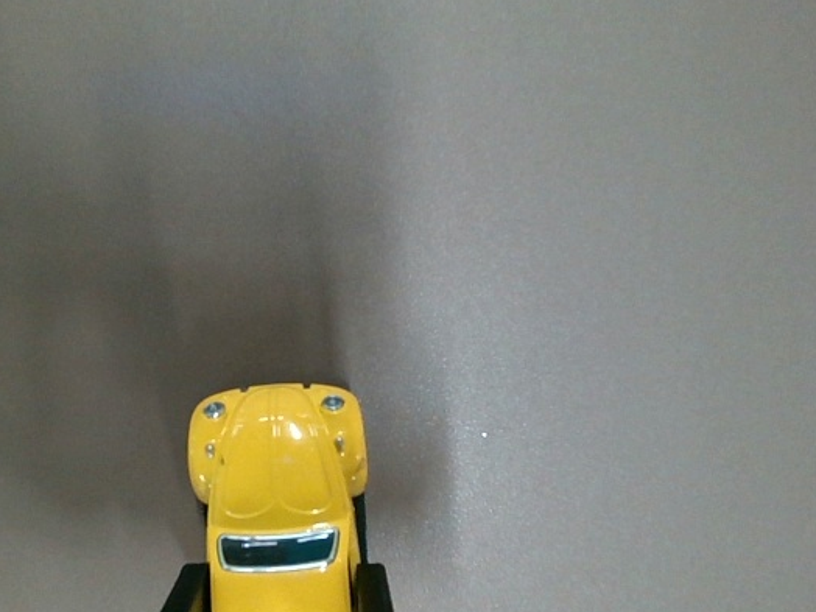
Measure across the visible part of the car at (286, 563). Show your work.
True span ≈ 3.5 cm
Opposite edges: (209, 563), (357, 563)
Span in the image = 357 - 209 = 148 px
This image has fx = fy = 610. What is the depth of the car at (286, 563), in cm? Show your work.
Distance from the camera = focal length × true span / span in the image = 610 × 3.5 / 148 = 14.4 cm
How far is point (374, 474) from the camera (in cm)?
16.7
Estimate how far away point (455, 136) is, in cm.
15.8
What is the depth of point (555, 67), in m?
0.16
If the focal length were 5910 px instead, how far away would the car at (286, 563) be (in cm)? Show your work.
Distance from the camera = focal length × true span / span in the image = 5910 × 3.5 / 148 = 139.8 cm
